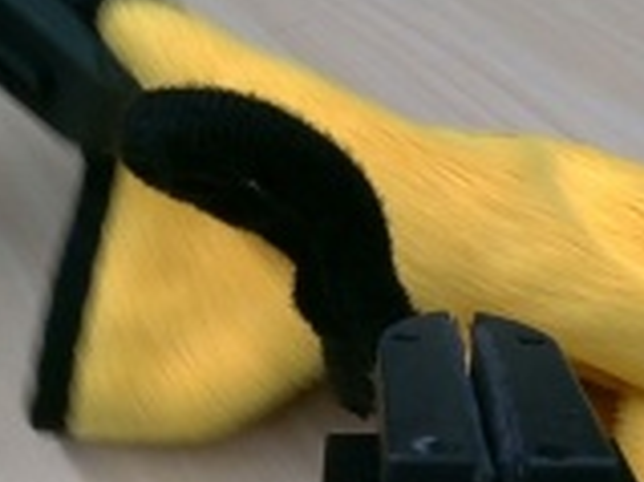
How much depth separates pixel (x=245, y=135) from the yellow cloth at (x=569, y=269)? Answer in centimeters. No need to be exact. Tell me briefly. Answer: The yellow cloth at (x=569, y=269) sits deeper in the scene than pixel (x=245, y=135), by 6 cm.
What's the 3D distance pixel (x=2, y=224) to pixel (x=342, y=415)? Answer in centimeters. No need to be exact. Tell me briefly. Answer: The distance of pixel (x=2, y=224) from pixel (x=342, y=415) is about 13 cm.
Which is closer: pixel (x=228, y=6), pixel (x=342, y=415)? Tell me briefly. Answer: From the camera's viewpoint, the closer of pixel (x=228, y=6) and pixel (x=342, y=415) is pixel (x=342, y=415).
